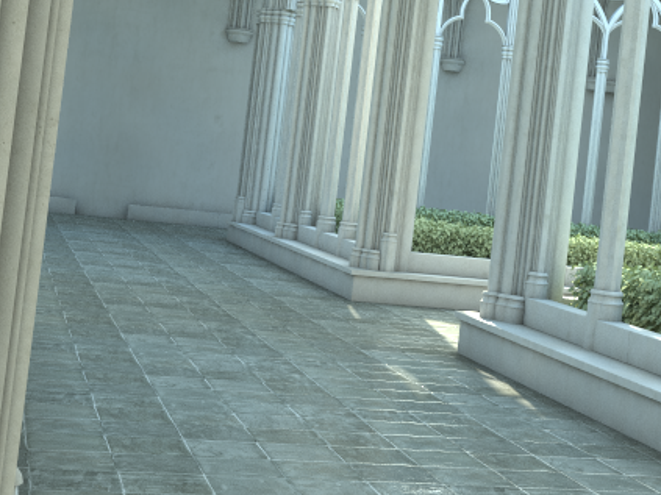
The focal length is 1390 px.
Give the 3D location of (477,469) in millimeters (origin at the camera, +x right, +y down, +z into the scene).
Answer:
(769, 1151, 7308)

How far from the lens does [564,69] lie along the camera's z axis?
37.2 feet

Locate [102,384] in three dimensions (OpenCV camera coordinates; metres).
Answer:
(-1.39, 0.83, 8.74)

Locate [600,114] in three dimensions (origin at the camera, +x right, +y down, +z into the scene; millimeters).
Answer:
(5091, -2491, 25727)

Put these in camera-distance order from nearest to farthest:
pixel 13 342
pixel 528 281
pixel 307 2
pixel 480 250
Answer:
1. pixel 13 342
2. pixel 528 281
3. pixel 480 250
4. pixel 307 2

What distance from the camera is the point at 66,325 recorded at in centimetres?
1129

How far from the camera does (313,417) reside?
328 inches

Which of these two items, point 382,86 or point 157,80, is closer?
point 382,86

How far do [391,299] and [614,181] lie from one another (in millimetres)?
6131

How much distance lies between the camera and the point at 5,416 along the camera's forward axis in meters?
2.49

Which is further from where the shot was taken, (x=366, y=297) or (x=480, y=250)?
(x=480, y=250)

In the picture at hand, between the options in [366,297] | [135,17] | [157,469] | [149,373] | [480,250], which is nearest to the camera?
[157,469]

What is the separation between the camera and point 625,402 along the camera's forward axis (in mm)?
8818

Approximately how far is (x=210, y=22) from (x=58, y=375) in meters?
20.0

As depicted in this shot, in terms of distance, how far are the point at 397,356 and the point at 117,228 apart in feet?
45.5

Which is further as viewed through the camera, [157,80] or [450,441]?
[157,80]

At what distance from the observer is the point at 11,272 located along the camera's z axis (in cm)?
246

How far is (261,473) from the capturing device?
265 inches

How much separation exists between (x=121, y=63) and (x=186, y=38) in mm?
1398

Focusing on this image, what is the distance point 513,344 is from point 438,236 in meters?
6.00

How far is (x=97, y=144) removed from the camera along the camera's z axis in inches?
1096

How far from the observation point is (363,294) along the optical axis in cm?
1583

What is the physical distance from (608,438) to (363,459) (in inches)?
80.7
